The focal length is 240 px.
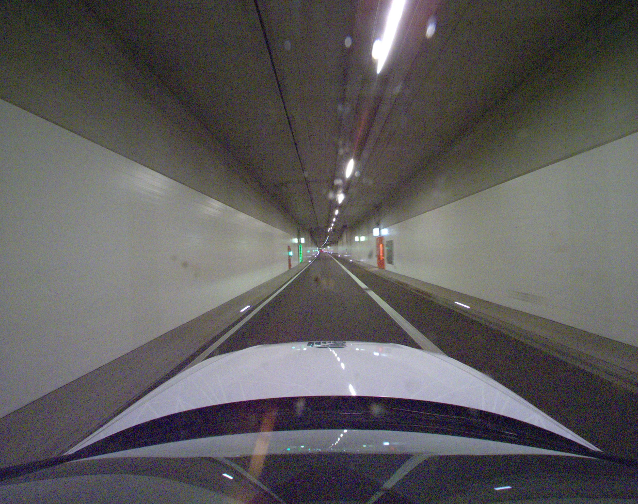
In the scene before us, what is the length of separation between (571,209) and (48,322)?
7.78 meters

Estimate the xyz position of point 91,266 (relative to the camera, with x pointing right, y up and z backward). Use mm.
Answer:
(-3080, -209, -3164)

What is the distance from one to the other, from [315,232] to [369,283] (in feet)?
151

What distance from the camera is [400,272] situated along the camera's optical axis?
14.3 metres

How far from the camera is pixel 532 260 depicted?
5.11 meters

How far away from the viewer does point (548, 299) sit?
478 centimetres

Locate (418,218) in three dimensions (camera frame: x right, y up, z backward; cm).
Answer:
(442, 149, -1108)

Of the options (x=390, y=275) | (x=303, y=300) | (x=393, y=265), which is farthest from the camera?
(x=393, y=265)

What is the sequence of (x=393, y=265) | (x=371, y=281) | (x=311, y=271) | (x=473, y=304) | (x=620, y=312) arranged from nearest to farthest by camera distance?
1. (x=620, y=312)
2. (x=473, y=304)
3. (x=371, y=281)
4. (x=393, y=265)
5. (x=311, y=271)

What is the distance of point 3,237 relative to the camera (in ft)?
7.58

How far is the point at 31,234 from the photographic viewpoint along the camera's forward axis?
99.2 inches

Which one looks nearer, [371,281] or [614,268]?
[614,268]

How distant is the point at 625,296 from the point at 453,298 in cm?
369

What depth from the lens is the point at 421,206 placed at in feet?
35.1

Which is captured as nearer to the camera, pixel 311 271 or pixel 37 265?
pixel 37 265

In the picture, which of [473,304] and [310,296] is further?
[310,296]

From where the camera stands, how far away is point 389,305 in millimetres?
6562

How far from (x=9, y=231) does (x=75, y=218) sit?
678mm

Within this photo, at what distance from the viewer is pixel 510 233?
223 inches

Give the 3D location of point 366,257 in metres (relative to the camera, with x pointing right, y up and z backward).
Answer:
(4.64, -0.77, -25.92)

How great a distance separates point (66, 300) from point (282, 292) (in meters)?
6.21

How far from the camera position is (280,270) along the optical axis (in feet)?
52.4

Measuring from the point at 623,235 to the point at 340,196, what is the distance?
1296cm
